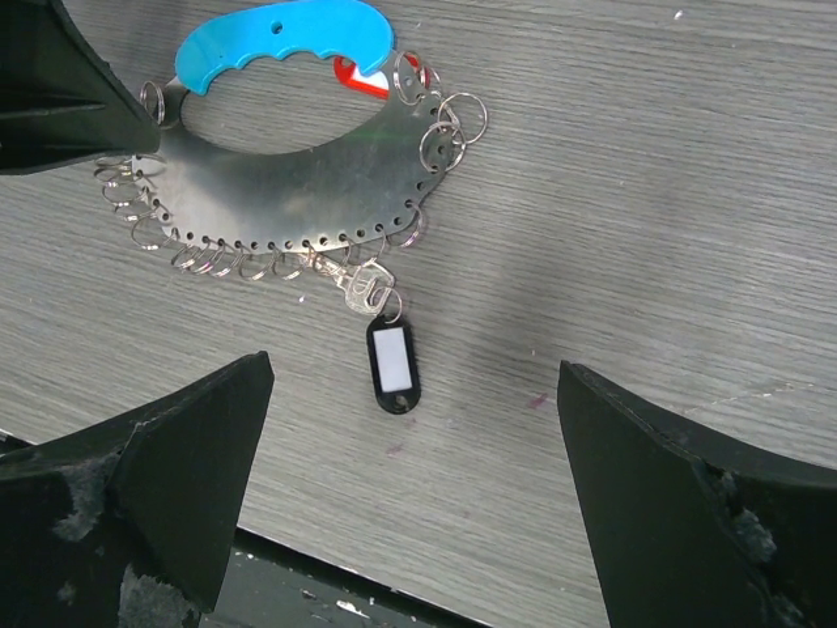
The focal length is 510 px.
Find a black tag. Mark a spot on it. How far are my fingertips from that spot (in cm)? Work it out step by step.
Where the fingertips would meet: at (410, 375), depth ≈ 14.9 cm
Black tag: at (394, 368), depth ≈ 24.4 cm
Forward = object depth - fingertip depth = 24.4 - 14.9 = 9.5 cm
Right of the fingertips ≈ -1.0 cm
Down from the fingertips ≈ 0.8 cm
Total distance = √(forward² + right² + down²) = √(9.5² + (-1.0)² + 0.8²) = 9.6 cm
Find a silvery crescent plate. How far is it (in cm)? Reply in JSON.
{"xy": [302, 196], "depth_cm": 25.3}
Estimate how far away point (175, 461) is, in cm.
9.5
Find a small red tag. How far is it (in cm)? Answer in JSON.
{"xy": [362, 83], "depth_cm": 24.3}
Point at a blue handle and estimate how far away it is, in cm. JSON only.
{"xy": [281, 32], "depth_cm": 24.8}
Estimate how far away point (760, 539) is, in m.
0.06
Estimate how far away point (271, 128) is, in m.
0.26
